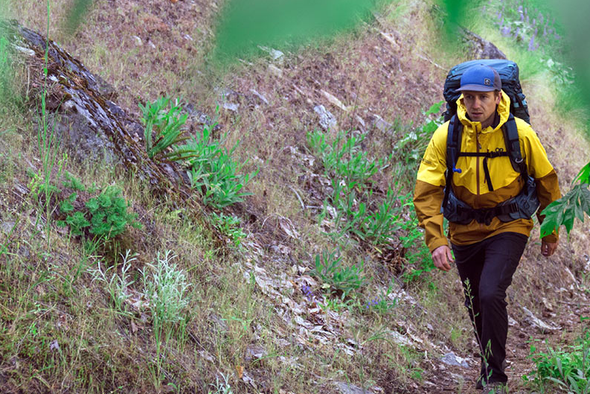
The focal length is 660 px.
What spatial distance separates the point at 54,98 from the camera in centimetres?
491

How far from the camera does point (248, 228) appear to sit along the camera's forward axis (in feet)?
19.1

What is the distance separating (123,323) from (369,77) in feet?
17.6

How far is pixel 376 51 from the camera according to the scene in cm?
154

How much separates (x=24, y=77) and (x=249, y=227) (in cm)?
215

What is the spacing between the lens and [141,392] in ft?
11.7

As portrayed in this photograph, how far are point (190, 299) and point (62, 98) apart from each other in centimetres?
182

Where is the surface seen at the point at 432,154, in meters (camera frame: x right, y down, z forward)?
(0.89, -0.28, 4.26)

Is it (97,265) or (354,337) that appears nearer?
(97,265)

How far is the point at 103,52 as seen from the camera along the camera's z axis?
11.9 feet

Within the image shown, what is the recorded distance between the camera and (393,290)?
608 centimetres

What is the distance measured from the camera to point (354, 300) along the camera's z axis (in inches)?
216

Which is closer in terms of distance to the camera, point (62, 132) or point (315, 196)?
point (62, 132)

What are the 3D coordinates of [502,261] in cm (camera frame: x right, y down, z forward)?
(131, 41, 412)

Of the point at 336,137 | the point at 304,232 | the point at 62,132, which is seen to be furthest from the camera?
the point at 336,137

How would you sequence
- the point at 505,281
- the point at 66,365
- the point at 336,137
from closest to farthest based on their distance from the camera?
the point at 66,365, the point at 505,281, the point at 336,137

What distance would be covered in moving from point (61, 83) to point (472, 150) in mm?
2979

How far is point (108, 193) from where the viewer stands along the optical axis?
4403 millimetres

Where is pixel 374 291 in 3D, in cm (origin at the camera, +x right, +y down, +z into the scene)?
(71, 84, 584)

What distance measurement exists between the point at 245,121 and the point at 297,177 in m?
0.78

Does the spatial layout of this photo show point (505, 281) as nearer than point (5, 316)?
No

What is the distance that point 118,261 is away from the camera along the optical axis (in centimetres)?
441

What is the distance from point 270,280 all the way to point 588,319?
10.2ft
